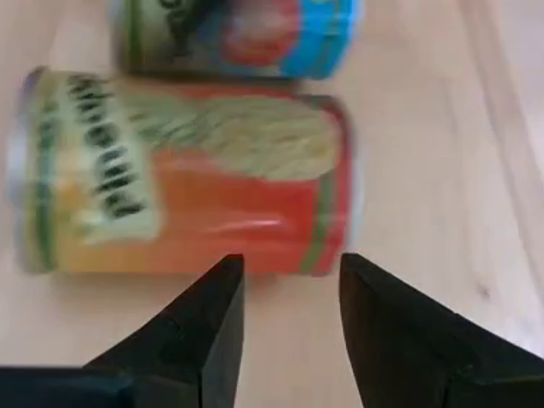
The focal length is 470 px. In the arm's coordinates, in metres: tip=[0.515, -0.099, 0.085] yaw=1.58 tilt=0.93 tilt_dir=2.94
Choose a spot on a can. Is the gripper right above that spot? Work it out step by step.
Can: pixel (171, 175)
Where the gripper would land: (219, 347)
Error right in the image ≈ -0.029 m
Error up in the image ≈ 0.034 m
Image right, in the arm's axes = (cos(yaw), sin(yaw)) = (cos(1.58), sin(1.58)) = (-0.009, 1.000)
Image up, in the arm's axes = (-sin(yaw), cos(yaw)) = (-1.000, -0.009)
Move = error right × image right + error up × image up = -0.029 × (-0.009, 1.000) + 0.034 × (-1.000, -0.009) = (-0.034, -0.029) m
Goal = tip + move = (0.515, -0.099) + (-0.034, -0.029) = (0.481, -0.128) m
Length of the move = √((-0.034)² + (-0.029)²) = 0.045 m
Lined up (within 0.02 m)? 0.045 ≥ 0.02, so no
